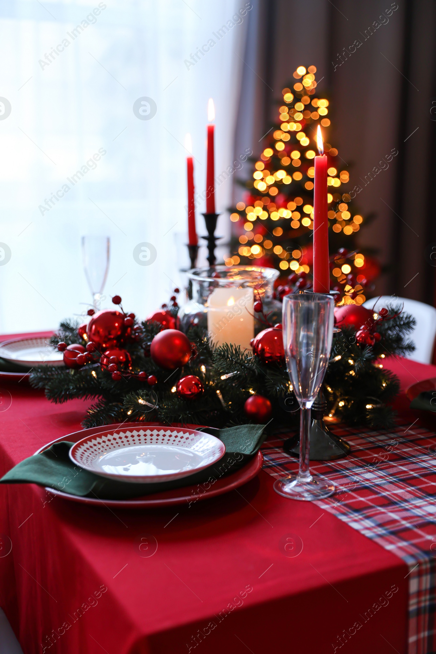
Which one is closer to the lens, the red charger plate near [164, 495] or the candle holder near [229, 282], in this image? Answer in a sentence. Of the two, the red charger plate near [164, 495] and the candle holder near [229, 282], the one nearest the camera is the red charger plate.
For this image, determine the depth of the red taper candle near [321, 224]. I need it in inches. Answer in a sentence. From where the picture was taken, the red taper candle near [321, 224] is about 43.8 inches away.
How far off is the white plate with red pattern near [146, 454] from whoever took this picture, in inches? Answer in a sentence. The distance between the camera and the white plate with red pattern near [146, 454] comes out to 43.7 inches.
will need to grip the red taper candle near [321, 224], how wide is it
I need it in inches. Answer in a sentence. A grasp on the red taper candle near [321, 224] requires a jaw opening of about 0.7 inches.
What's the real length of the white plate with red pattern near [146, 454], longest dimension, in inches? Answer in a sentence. The longest visible dimension of the white plate with red pattern near [146, 454] is 7.6 inches.
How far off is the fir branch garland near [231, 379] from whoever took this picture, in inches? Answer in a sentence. Relative to the camera, the fir branch garland near [231, 379] sits at a depth of 50.5 inches.
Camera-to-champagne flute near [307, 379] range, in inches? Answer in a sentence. The estimated depth of the champagne flute near [307, 379] from the camera is 40.5 inches.
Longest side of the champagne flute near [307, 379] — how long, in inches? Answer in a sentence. The estimate for the length of the champagne flute near [307, 379] is 9.4 inches.
